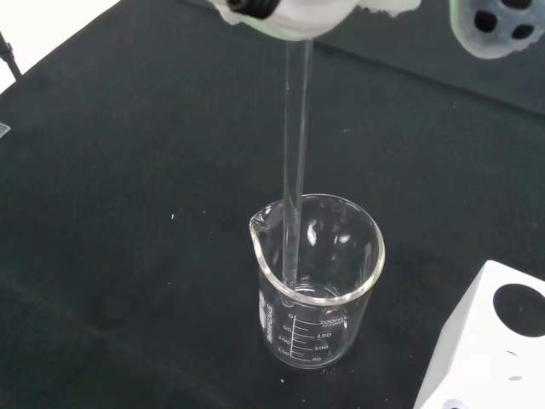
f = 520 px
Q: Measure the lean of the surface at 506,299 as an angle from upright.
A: 80 degrees.
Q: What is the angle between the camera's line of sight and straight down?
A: 38 degrees.
